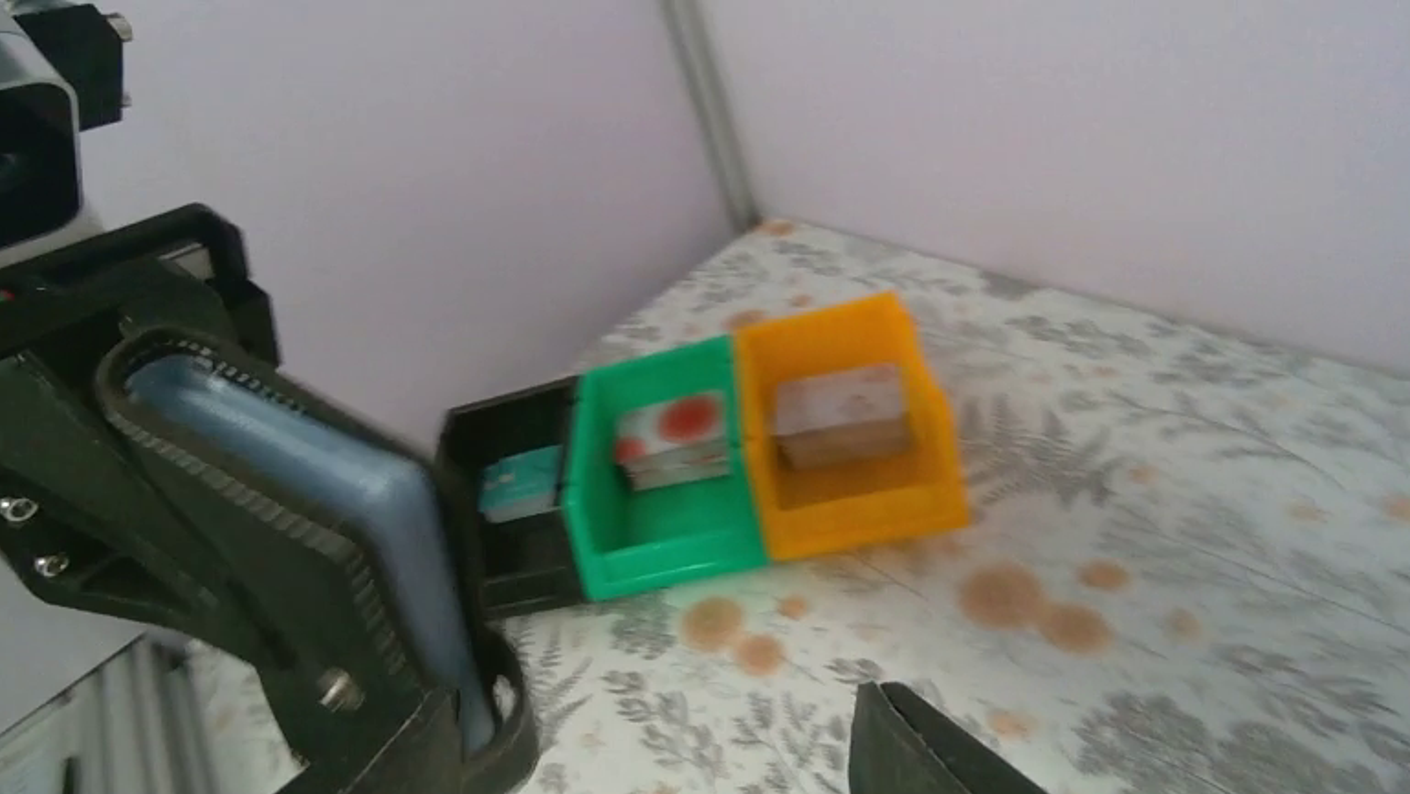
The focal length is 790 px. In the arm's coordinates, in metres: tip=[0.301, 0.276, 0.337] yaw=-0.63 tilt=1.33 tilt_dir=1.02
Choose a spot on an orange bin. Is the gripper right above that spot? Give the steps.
Orange bin: pixel (848, 505)
Where the gripper would land: below the image
Offset right in the image ≈ 0.028 m
Offset up in the image ≈ 0.295 m
Image right, in the arm's axes = (cos(yaw), sin(yaw)) = (cos(-0.63), sin(-0.63)) = (0.808, -0.589)
Image up, in the arm's axes = (-sin(yaw), cos(yaw)) = (0.589, 0.808)
Move = offset right × image right + offset up × image up = 0.028 × (0.808, -0.589) + 0.295 × (0.589, 0.808) = (0.196, 0.222) m
New position = tip + move = (0.301, 0.276) + (0.196, 0.222) = (0.497, 0.498) m
Length of the move = √(0.196² + 0.222²) = 0.296 m
Lined up (within 0.02 m)? 0.296 ≥ 0.02, so no
